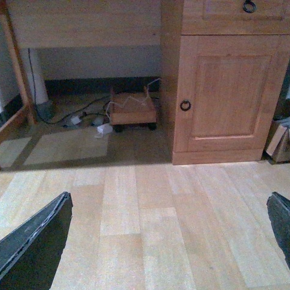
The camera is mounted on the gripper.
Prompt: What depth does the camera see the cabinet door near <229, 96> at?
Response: 939 millimeters

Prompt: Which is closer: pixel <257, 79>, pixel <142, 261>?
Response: Pixel <142, 261>

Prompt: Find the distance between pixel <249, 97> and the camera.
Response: 944 millimeters

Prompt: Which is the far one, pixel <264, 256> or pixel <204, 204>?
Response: Pixel <204, 204>

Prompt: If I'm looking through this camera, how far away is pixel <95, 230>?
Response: 759 millimeters

